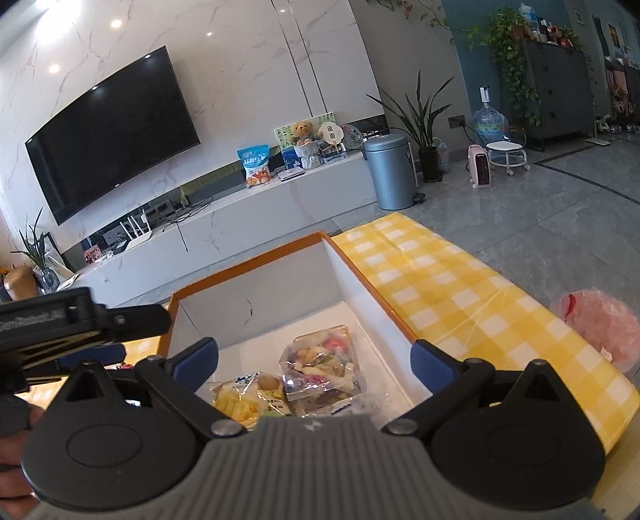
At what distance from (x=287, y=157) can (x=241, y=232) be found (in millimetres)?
539

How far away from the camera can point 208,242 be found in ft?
5.439

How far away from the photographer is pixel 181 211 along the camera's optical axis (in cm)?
174.7

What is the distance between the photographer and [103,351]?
0.180 m

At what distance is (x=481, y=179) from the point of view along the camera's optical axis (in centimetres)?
148.7

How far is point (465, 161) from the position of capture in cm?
194.9

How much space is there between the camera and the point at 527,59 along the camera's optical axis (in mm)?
1422

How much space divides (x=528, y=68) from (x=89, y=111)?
3070 mm

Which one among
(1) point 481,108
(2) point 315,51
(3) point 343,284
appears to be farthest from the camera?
(1) point 481,108

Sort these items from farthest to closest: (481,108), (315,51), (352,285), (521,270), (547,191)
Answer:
(481,108) → (315,51) → (547,191) → (521,270) → (352,285)

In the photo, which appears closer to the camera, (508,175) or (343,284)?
(343,284)

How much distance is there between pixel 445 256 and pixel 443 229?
0.936m

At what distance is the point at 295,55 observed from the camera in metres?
1.490

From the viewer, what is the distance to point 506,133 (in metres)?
1.662

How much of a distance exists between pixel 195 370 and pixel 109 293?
2029 millimetres

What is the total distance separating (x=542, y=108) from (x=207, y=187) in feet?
8.518

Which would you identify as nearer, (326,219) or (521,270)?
(521,270)

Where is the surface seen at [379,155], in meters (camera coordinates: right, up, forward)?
(0.330, 0.589, 1.457)

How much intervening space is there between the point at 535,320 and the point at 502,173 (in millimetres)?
1796

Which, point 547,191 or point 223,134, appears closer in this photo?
point 547,191

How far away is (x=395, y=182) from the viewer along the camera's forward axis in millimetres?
1517

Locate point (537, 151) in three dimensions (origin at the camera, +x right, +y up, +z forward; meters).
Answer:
(1.791, 0.953, 1.802)

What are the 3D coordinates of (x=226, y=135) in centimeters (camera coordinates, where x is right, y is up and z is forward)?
(-53.8, 80.9, 163.7)
